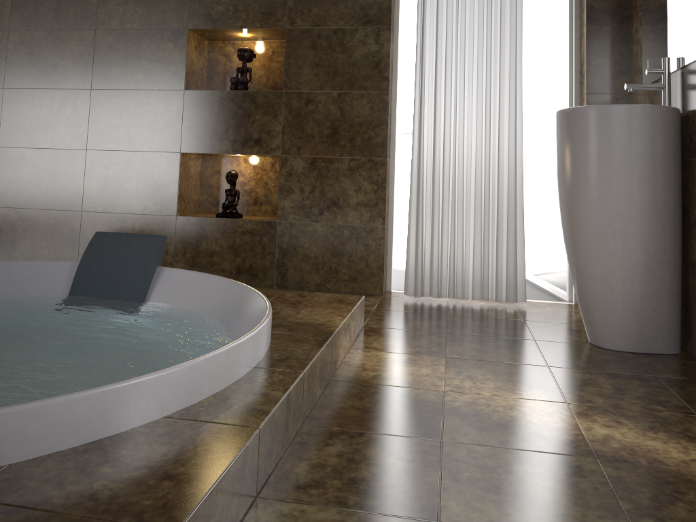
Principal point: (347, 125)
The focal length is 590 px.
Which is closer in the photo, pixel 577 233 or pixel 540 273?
pixel 577 233

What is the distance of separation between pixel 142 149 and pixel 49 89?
0.72 metres

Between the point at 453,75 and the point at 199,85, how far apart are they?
60.1 inches

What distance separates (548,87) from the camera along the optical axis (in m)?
3.56

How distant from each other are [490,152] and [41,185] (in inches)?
102

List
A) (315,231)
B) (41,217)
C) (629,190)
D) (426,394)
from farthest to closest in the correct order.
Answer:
(41,217) → (315,231) → (629,190) → (426,394)

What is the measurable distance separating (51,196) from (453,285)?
2.35 m

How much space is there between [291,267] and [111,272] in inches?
40.1

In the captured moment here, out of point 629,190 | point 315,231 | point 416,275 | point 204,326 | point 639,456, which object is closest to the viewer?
point 639,456

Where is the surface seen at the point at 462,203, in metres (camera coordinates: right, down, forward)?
(0.58, 0.39, 2.97)

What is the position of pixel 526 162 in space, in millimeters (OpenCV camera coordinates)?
(1197, 247, 3940)

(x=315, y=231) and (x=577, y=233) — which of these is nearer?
(x=577, y=233)

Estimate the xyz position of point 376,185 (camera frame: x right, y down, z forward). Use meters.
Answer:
(0.15, 0.31, 3.11)

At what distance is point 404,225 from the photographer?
5505mm

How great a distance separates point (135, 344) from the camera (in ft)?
5.72

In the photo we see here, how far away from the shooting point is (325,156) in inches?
125

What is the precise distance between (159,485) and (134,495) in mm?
41

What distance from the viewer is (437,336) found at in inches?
89.5

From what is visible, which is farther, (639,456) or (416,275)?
(416,275)

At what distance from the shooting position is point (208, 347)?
1724mm

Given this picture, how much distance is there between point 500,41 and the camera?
9.94ft

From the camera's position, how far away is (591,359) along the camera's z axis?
2.05m

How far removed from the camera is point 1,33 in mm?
3608
